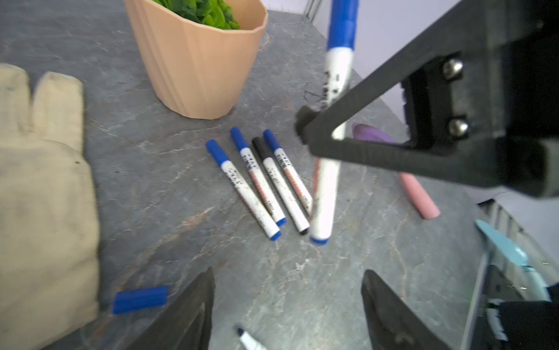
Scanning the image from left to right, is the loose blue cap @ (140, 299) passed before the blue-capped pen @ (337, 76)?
Yes.
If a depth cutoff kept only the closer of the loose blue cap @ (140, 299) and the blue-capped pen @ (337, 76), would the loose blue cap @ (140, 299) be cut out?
Yes.
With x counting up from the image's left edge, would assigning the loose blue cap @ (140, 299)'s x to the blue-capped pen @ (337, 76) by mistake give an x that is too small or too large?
Too small.
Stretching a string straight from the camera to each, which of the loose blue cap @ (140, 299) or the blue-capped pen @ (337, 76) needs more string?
The loose blue cap.
